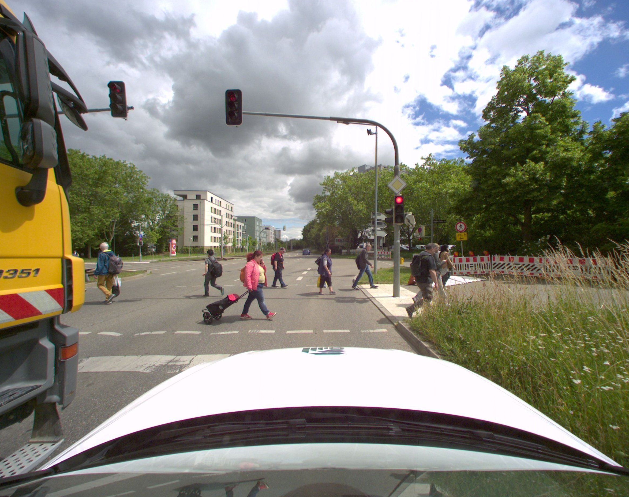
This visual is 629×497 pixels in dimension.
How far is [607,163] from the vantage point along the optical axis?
11002mm

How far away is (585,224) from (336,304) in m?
16.9

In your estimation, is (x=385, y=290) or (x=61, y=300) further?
(x=385, y=290)

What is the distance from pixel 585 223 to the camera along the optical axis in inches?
573

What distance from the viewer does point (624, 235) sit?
39.4 ft

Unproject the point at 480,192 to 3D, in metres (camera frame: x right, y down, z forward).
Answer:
(10.47, -3.45, 16.17)

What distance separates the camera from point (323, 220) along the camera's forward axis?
1665 inches

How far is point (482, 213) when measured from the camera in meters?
18.9

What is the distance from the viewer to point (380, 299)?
7.60 metres

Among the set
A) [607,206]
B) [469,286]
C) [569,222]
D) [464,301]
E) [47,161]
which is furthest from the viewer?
[569,222]

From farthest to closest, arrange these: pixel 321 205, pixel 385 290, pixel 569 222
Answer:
pixel 321 205 > pixel 569 222 > pixel 385 290

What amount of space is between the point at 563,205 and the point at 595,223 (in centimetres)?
270

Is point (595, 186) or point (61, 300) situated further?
point (595, 186)

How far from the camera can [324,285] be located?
9.17 m

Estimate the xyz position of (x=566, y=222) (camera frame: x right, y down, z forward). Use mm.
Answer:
(14916, -1521, 15059)

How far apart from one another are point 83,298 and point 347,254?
44.8 metres

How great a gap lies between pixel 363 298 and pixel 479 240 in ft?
46.3

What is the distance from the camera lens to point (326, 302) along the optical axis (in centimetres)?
759

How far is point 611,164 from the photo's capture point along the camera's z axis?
1093 cm

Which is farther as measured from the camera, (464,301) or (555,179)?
(555,179)

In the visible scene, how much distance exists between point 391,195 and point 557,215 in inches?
929

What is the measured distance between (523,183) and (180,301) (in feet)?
49.6

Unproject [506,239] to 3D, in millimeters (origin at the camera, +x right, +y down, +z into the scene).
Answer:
(11763, -512, 15598)
